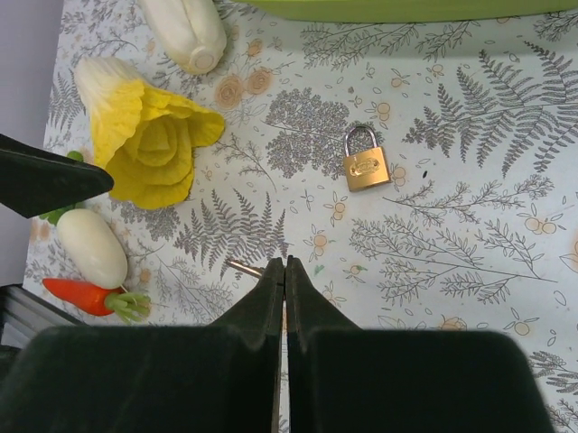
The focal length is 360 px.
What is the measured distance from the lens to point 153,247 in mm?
444

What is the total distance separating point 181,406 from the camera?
3.0cm

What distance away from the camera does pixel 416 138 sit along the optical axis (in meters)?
0.298

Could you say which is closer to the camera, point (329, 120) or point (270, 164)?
point (329, 120)

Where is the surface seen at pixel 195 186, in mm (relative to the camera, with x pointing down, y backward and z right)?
(-40, -414, -109)

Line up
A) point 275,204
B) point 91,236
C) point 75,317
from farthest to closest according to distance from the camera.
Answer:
point 75,317 > point 91,236 > point 275,204

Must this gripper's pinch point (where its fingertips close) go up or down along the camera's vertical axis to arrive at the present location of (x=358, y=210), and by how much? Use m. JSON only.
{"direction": "up", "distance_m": 0.028}

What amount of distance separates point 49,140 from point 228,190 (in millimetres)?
387

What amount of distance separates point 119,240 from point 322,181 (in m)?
0.303

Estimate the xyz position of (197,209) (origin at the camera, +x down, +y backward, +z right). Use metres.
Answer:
(-0.012, -0.412, -0.107)

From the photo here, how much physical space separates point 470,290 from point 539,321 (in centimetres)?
4.8

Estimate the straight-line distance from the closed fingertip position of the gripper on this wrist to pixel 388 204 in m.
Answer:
0.183

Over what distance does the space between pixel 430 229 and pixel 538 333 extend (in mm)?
105

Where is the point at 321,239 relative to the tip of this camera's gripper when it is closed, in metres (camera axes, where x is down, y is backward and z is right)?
(-0.001, -0.187, 0.032)

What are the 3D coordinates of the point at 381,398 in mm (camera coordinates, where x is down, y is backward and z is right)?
(15, -30, 8)

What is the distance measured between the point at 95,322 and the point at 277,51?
0.432 metres

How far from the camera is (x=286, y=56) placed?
362 millimetres

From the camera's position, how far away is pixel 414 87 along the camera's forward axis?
11.81 inches

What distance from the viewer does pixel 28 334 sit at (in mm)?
583

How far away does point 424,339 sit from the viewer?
33 mm

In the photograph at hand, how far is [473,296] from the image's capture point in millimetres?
273

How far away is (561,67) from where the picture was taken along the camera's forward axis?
25.2cm

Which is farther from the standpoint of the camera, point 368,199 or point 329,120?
point 329,120

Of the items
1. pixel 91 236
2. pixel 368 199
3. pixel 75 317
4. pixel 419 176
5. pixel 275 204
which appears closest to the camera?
pixel 419 176

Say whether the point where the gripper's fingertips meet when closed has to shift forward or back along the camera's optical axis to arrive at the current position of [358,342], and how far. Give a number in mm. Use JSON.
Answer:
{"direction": "back", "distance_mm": 116}

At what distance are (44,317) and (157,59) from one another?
0.438 m
